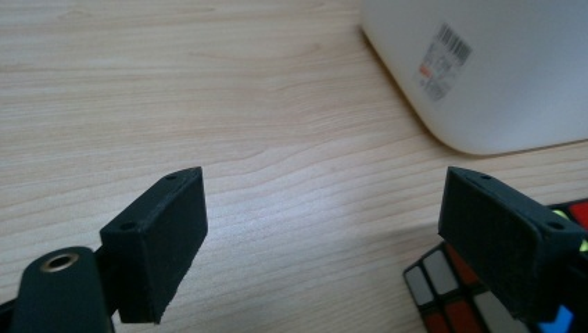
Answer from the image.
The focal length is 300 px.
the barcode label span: 3.6 centimeters
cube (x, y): (444, 287)
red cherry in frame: no
